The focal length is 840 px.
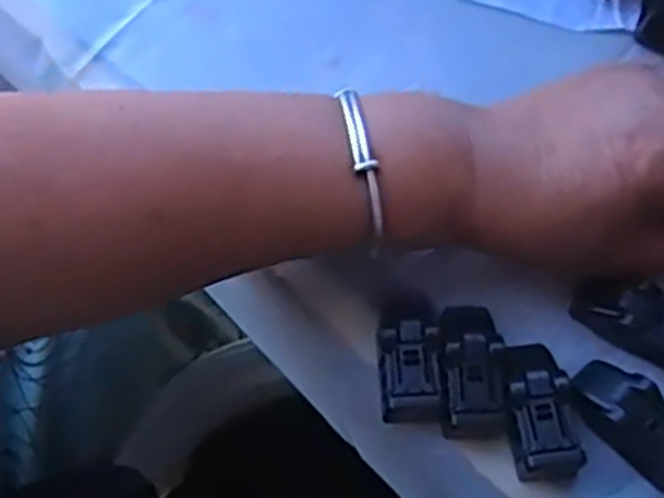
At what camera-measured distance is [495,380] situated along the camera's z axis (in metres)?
0.307

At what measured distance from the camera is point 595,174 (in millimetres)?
289

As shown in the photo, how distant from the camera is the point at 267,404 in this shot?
26.12 inches

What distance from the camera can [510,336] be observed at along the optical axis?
1.086ft

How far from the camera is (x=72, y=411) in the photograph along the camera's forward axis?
17.09 inches

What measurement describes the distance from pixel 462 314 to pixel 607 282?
57mm

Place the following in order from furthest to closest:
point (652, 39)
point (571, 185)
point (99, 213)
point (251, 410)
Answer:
point (251, 410)
point (652, 39)
point (571, 185)
point (99, 213)

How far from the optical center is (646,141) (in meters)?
0.285

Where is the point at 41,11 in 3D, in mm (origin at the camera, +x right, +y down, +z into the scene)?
(-135, -111, 396)

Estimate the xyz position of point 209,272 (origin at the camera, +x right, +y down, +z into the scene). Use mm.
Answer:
(-44, 8, 304)

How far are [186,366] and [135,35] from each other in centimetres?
21.6

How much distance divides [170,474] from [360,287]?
35.8cm

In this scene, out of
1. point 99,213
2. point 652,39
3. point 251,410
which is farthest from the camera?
point 251,410

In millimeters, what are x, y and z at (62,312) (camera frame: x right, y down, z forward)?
(-92, 22, 290)

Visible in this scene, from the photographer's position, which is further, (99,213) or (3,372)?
(3,372)

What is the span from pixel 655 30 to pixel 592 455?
0.631ft

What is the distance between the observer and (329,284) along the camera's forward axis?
1.120 feet

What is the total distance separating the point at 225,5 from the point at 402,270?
0.503 ft

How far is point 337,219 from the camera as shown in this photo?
0.961 feet

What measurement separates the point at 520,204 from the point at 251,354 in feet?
0.954

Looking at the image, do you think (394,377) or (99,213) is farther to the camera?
(394,377)

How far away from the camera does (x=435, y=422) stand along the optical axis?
1.028 ft

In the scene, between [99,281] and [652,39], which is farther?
[652,39]
